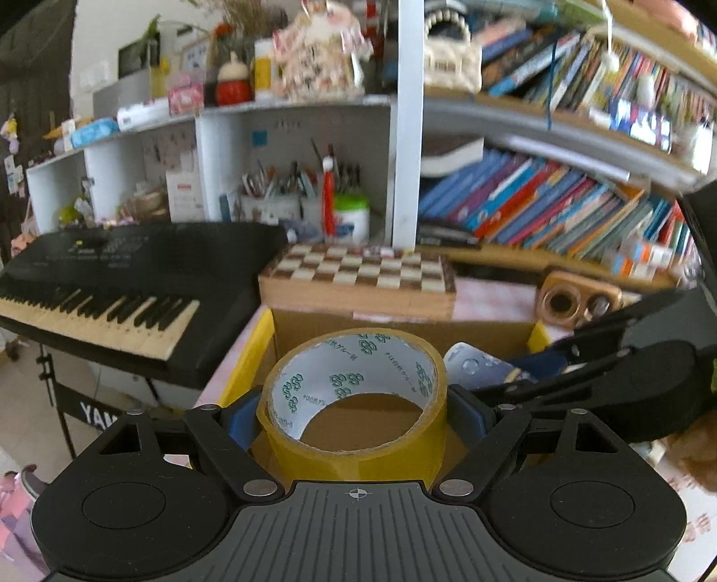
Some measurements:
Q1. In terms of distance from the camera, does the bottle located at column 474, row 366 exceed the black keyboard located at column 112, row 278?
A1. no

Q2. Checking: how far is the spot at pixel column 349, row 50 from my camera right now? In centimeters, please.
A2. 39.6 cm

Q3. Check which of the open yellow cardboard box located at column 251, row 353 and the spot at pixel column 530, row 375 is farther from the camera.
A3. the open yellow cardboard box located at column 251, row 353

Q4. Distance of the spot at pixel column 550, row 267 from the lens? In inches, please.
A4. 17.7 in

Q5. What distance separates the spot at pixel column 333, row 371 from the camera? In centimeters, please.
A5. 16.3 cm

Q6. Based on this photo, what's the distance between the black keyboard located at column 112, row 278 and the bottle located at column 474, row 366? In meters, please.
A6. 0.621 m

